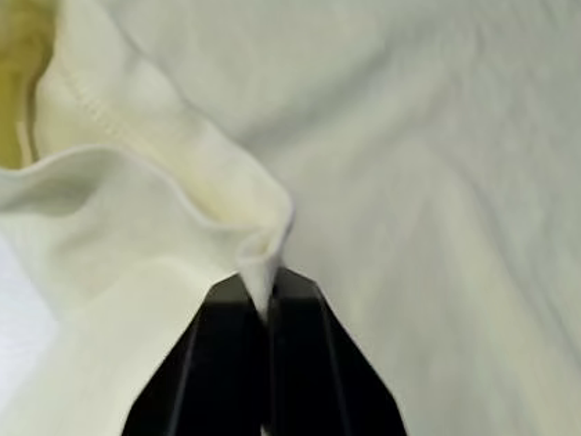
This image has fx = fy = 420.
Query: Which is closer to where the photo was taken from, pixel (47, 86) or pixel (534, 226)? Answer in a sentence.
Result: In the comparison between pixel (47, 86) and pixel (534, 226), the closer to the camera is pixel (47, 86).
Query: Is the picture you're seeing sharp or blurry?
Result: Rather soft and blurry
Query: Camera-to-spot at (49, 115) range? Answer in a sentence.
Result: The distance between the lens and the spot at (49, 115) is 12.9 cm.
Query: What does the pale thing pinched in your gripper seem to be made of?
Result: Fabric
Query: Check whether the distance from the camera to pixel (50, 194) is below 8 cm. Return a boolean.
Result: false
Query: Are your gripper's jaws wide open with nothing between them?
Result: No
